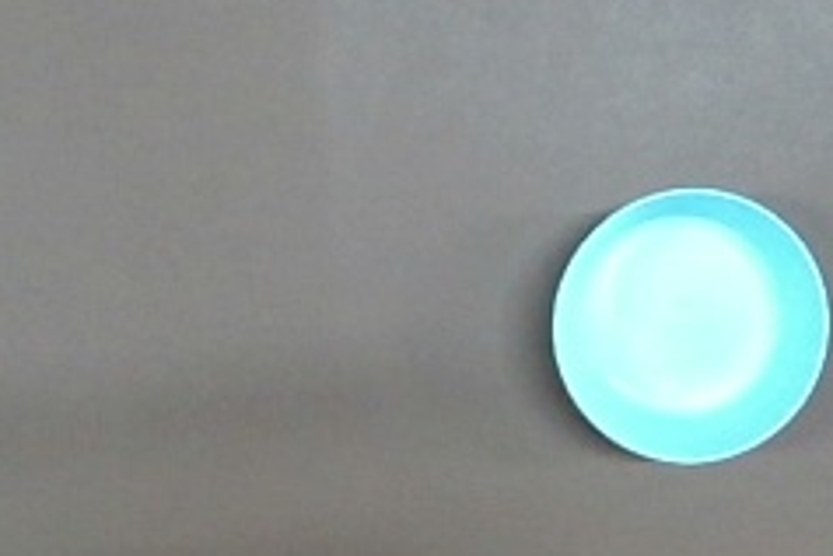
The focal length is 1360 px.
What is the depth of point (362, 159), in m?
0.626
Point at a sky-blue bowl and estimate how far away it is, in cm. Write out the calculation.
Pixel: (691, 323)
Opposite edges: (551, 326), (831, 326)
Apparent size = 831 - 551 = 280 px
Physical size: about 12.6 cm
Distance = focal length * physical size / apparent size = 1360 * 12.6 / 280 = 61.2 cm
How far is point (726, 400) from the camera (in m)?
0.630
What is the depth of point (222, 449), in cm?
64.7
